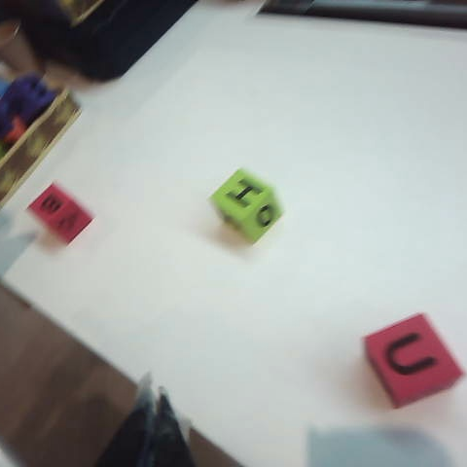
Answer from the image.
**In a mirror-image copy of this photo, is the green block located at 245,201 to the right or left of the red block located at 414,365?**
right

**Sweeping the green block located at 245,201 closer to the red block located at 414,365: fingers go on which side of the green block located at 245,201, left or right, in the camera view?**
left

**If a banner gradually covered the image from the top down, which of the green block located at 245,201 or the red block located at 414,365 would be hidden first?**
the green block

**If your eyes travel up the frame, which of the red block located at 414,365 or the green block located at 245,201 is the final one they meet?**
the green block

